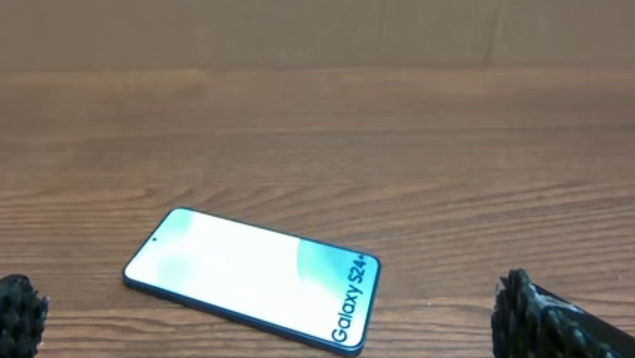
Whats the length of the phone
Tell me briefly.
Measured end to end, the phone is approximately 15.5cm.

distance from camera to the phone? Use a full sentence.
The distance between the camera and the phone comes out to 30.3cm.

